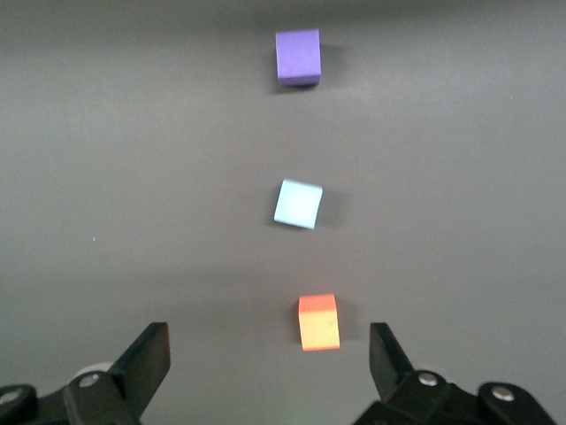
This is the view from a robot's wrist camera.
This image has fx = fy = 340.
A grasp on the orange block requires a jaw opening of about six centimetres.
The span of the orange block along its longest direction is nine centimetres.
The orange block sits fifty-four centimetres from the camera.
